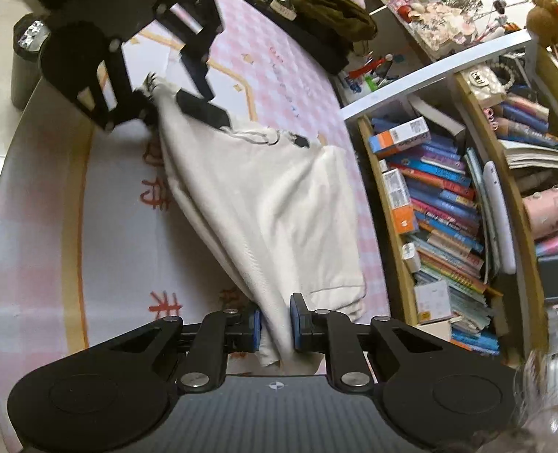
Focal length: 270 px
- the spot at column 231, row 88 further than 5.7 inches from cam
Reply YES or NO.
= YES
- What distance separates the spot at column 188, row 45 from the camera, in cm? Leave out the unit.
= 13.7
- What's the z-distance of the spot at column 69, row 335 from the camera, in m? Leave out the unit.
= 0.108
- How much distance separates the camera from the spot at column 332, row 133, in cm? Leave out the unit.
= 52.7
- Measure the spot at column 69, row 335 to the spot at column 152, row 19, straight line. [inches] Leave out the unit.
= 7.1
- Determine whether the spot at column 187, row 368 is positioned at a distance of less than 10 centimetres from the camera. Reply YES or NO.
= YES
